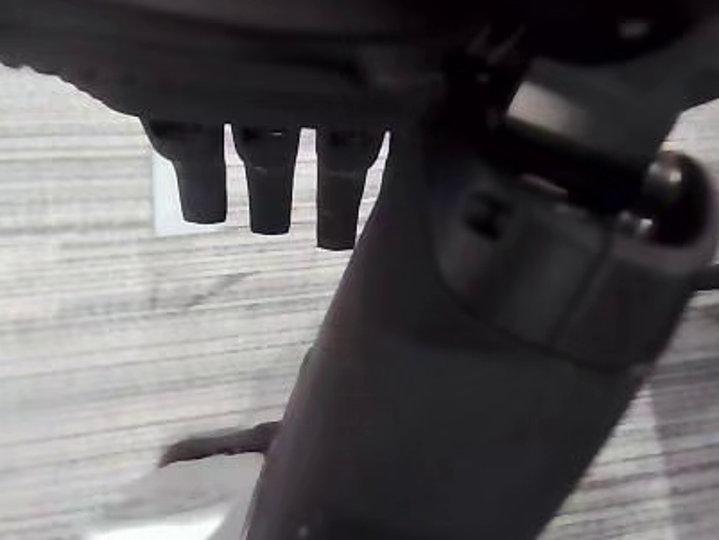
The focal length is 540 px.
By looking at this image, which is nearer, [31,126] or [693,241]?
[693,241]

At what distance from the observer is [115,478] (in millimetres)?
559

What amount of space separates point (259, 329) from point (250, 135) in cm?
53.7

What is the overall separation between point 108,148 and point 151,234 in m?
0.12

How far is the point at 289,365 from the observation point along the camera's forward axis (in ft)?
2.06

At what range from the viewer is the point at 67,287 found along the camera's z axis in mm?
594

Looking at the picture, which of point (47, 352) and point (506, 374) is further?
point (47, 352)

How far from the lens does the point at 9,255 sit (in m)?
0.59

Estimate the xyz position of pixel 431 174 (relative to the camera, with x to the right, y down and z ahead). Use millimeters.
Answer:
(8, -11, 60)

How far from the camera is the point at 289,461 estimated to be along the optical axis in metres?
0.09

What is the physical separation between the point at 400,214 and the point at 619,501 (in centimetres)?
67.8

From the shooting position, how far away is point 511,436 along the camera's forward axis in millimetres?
66

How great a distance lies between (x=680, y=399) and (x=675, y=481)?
0.300ft

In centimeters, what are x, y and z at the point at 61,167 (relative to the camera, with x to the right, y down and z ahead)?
(-35.1, -12.1, 62.0)

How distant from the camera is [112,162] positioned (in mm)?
633

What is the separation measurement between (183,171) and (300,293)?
53.1 cm

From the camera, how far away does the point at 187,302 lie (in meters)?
0.62

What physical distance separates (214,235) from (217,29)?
610 millimetres

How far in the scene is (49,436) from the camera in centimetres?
55.3

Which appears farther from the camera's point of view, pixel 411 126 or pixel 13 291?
pixel 13 291

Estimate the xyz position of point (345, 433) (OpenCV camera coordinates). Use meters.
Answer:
(-0.002, 0.022, 0.074)
